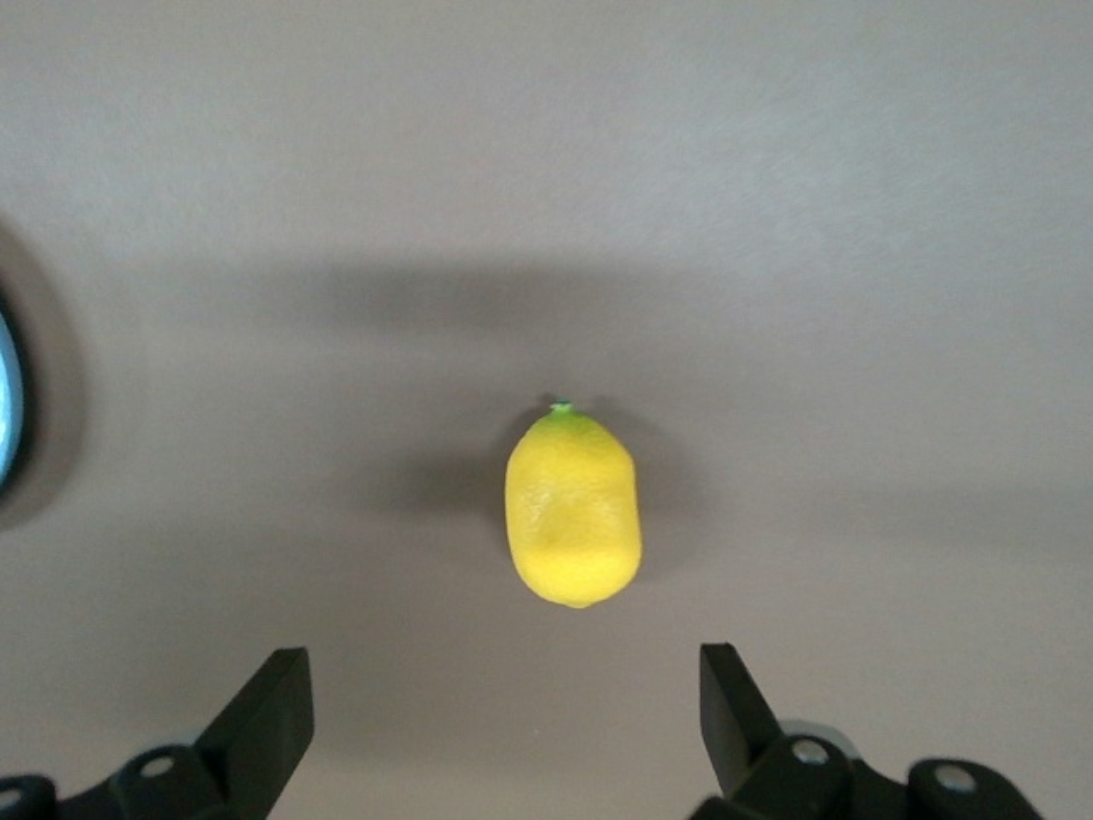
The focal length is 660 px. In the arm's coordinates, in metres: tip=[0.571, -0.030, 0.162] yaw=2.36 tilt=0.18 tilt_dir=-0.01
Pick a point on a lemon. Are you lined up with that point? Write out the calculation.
Lemon: pixel (571, 491)
Going straight down, the gripper lands at: (555, 495)
Error right in the image ~ 0.006 m
Error up in the image ~ 0.002 m
Image right, in the arm's axes = (cos(yaw), sin(yaw)) = (cos(2.36), sin(2.36)) = (-0.710, 0.704)
Image up, in the arm's axes = (-sin(yaw), cos(yaw)) = (-0.704, -0.710)
Move = error right * image right + error up * image up = 0.006 * (-0.710, 0.704) + 0.002 * (-0.704, -0.710) = (-0.006, 0.003) m
New position = tip + move = (0.571, -0.030) + (-0.006, 0.003) = (0.565, -0.027) m
Distance to move = sqrt((-0.006)**2 + 0.003**2) = 0.007 m
Lined up (within 0.02 m)? 0.007 < 0.02, so yes
